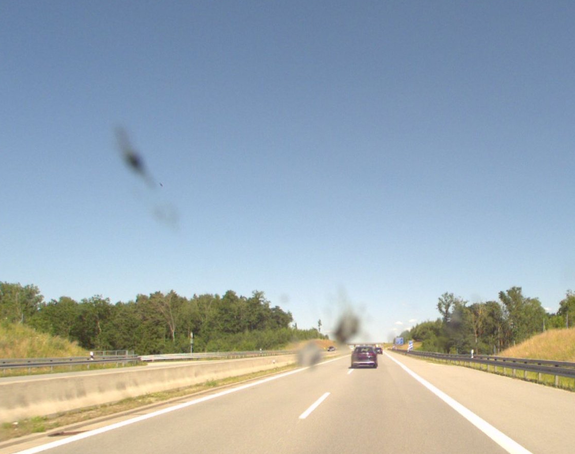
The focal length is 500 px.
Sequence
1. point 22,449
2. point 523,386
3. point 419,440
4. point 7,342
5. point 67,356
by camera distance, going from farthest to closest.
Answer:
point 67,356 → point 7,342 → point 523,386 → point 22,449 → point 419,440

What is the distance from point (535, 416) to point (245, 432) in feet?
19.7

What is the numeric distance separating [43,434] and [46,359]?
1047 inches

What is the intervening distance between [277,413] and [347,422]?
7.63ft

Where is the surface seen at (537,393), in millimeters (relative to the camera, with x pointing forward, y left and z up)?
(13599, -7689, -4902)

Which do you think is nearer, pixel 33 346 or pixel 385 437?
pixel 385 437

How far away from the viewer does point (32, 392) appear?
1083 cm

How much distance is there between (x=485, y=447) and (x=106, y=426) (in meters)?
7.41

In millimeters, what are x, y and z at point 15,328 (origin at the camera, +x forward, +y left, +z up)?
(40422, 19941, -7889)

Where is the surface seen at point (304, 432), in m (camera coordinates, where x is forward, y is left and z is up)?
(8.53, -0.31, -3.64)

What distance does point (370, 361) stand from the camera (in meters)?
30.4

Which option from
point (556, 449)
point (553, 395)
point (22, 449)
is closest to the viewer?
point (556, 449)

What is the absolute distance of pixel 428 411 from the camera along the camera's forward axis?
418 inches

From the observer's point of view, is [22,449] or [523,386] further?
[523,386]

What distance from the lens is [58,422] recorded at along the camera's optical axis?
10.3 meters

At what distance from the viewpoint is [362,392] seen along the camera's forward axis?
618 inches

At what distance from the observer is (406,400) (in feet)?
42.8

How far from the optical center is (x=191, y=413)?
11.6m

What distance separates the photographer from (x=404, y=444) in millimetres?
7021

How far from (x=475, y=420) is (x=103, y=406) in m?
9.08

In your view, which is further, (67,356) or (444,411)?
(67,356)

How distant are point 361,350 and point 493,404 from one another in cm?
1995

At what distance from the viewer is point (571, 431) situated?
745cm
